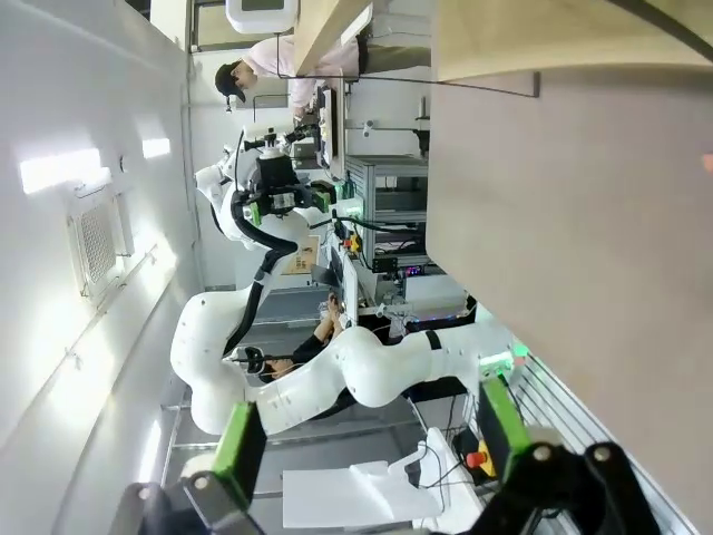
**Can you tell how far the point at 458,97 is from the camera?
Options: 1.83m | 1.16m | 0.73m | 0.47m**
0.73m

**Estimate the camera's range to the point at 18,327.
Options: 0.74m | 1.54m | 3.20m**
1.54m

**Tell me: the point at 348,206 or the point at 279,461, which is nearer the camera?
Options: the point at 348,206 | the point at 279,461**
the point at 348,206

